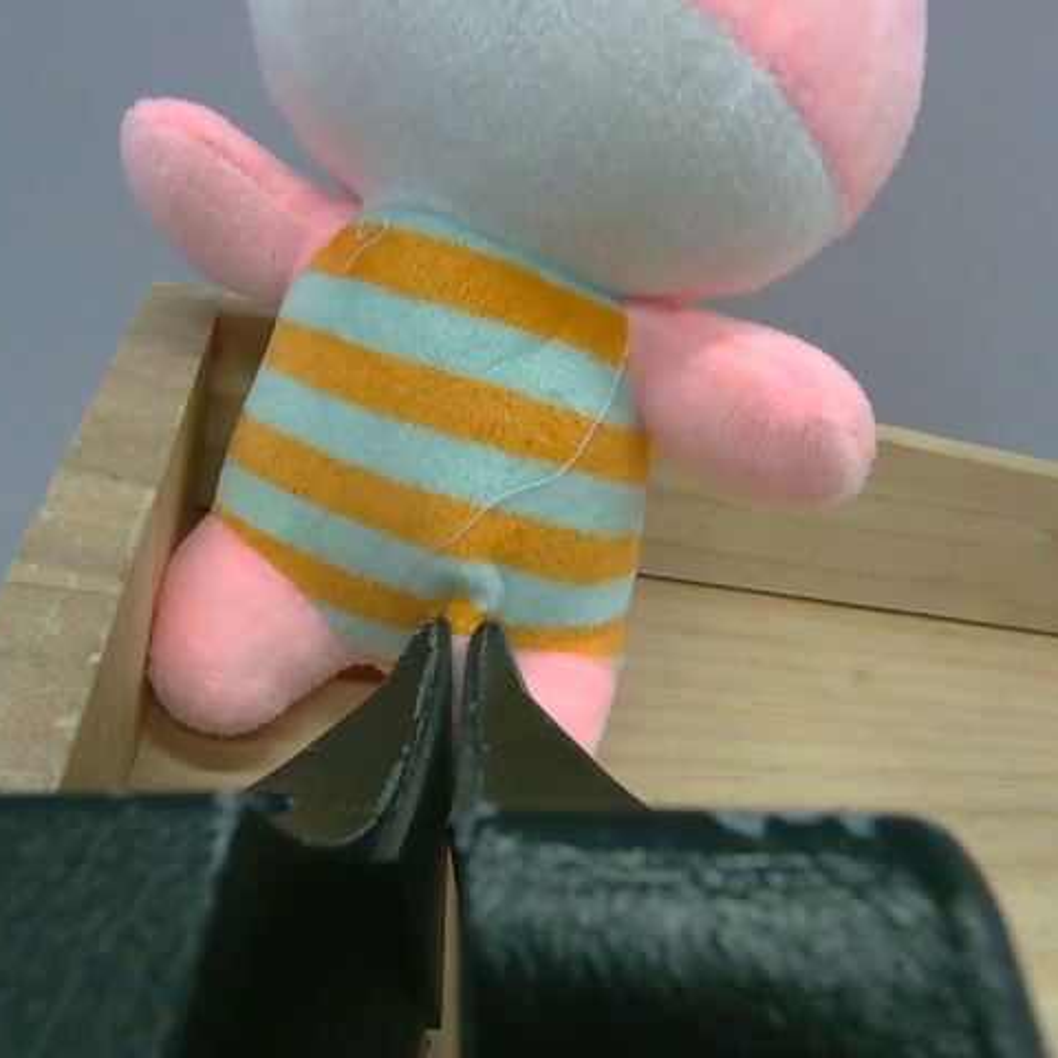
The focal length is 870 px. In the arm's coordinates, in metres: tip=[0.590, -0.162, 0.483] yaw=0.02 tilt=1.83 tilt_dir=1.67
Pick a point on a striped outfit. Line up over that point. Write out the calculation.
Striped outfit: pixel (439, 373)
Where the gripper would land: (471, 638)
Error right in the image ≈ -0.017 m
Error up in the image ≈ 0.018 m
Image right, in the arm's axes = (cos(yaw), sin(yaw)) = (cos(0.02), sin(0.02)) = (1.000, 0.020)
Image up, in the arm's axes = (-sin(yaw), cos(yaw)) = (-0.020, 1.000)
Move = error right * image right + error up * image up = -0.017 * (1.000, 0.020) + 0.018 * (-0.020, 1.000) = (-0.017, 0.018) m
Target = tip + move = (0.590, -0.162) + (-0.017, 0.018) = (0.573, -0.144) m
Distance to move = sqrt((-0.017)^2 + 0.018^2) = 0.025 m
Lined up to begin with (within 0.02 m)? 0.025 >= 0.02, so no
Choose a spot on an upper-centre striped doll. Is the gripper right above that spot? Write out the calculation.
Upper-centre striped doll: pixel (565, 170)
Where the gripper would land: (471, 638)
Error right in the image ≈ -0.006 m, after correcting for the viewing angle (in raw pixels, the point is right of the landing spot)
Error up in the image ≈ 0.025 m
Image right, in the arm's axes = (cos(yaw), sin(yaw)) = (cos(0.02), sin(0.02)) = (1.000, 0.020)
Image up, in the arm's axes = (-sin(yaw), cos(yaw)) = (-0.020, 1.000)
Move = error right * image right + error up * image up = -0.006 * (1.000, 0.020) + 0.025 * (-0.020, 1.000) = (-0.007, 0.025) m
Target = tip + move = (0.590, -0.162) + (-0.007, 0.025) = (0.583, -0.137) m
Distance to move = sqrt((-0.007)^2 + 0.025^2) = 0.026 m
Lined up (within 0.02 m)? 0.026 >= 0.02, so no
